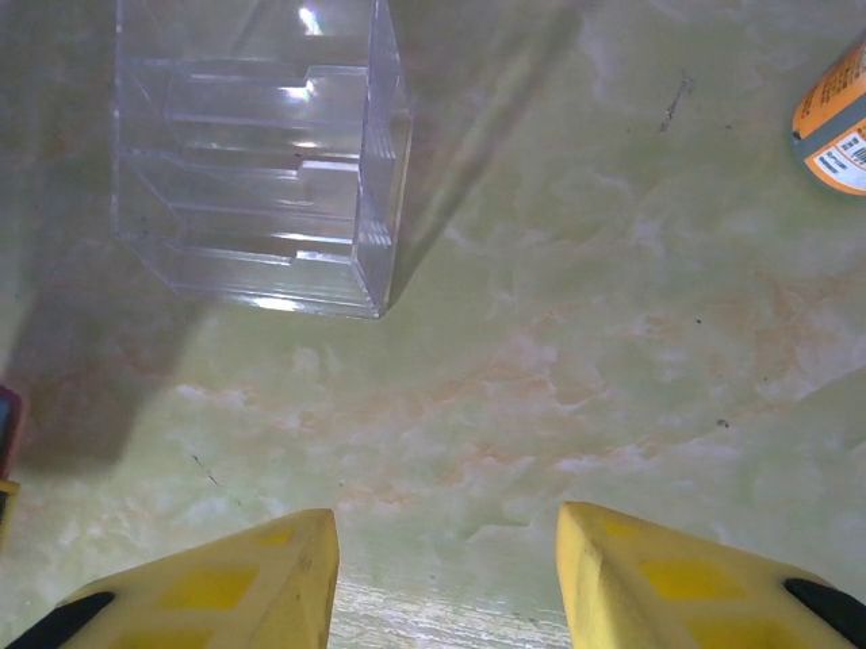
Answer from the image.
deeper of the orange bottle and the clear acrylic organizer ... The clear acrylic organizer
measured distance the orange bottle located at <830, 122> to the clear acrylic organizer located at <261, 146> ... 23.3 cm
